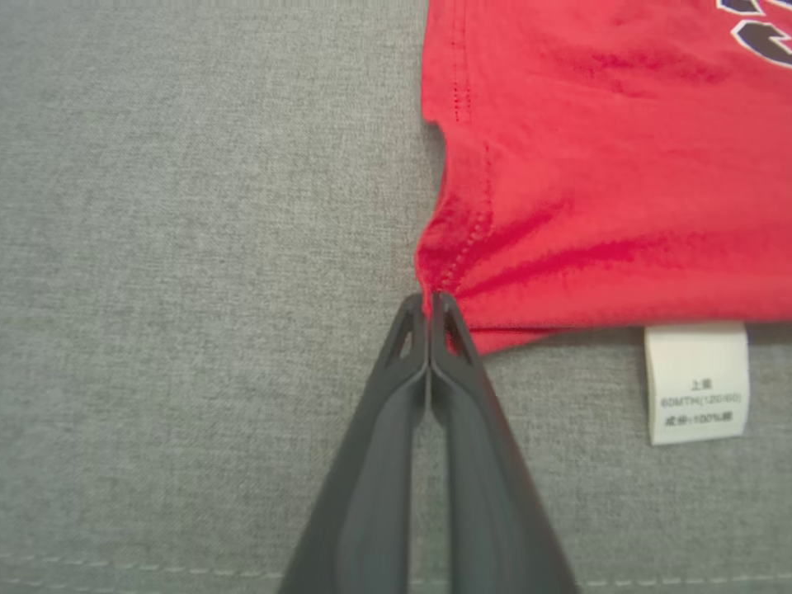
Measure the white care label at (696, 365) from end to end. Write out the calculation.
True span ~ 3.1 cm
Edge pixels: (694, 323), (701, 441)
Span in pixels = sqrt((701 - 694)**2 + (441 - 323)**2) = 118 px
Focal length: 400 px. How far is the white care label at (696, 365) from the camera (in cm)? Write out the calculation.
Depth = focal length * true span / span in pixels = 400 * 3.1 / 118 = 10.5 cm
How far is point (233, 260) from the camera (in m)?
0.117
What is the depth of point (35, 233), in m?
0.119
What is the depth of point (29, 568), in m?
0.087
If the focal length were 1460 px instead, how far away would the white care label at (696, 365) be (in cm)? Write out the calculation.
Depth = focal length * true span / span in pixels = 1460 * 3.1 / 118 = 38.4 cm
